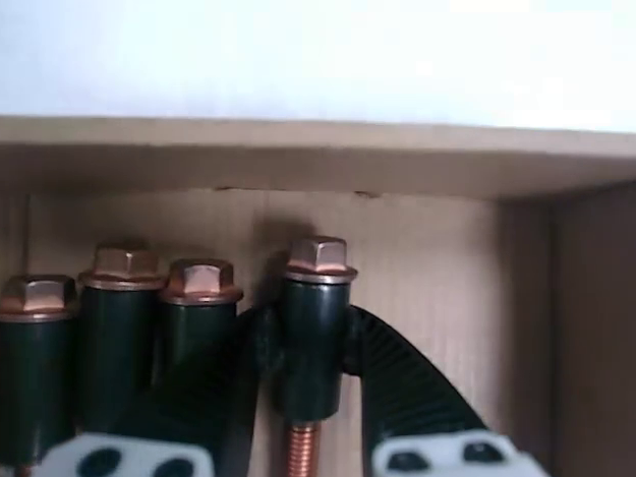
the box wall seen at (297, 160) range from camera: 100 mm
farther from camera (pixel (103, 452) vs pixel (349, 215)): pixel (349, 215)
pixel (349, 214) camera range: 138 mm
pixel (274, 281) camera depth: 137 mm
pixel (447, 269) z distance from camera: 139 mm
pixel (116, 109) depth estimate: 135 mm
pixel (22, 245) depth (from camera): 131 mm
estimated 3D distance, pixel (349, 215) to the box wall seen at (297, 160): 42 mm
